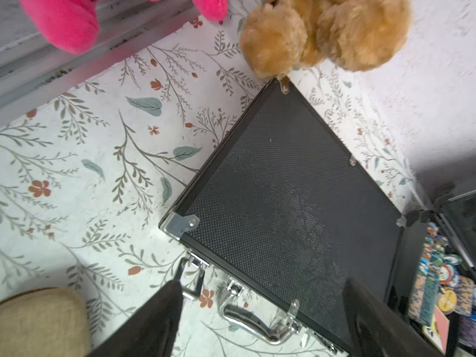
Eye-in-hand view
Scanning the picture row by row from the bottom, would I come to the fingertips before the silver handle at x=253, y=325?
no
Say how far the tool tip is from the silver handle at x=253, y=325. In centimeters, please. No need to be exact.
roughly 18 cm
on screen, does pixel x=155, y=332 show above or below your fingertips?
below
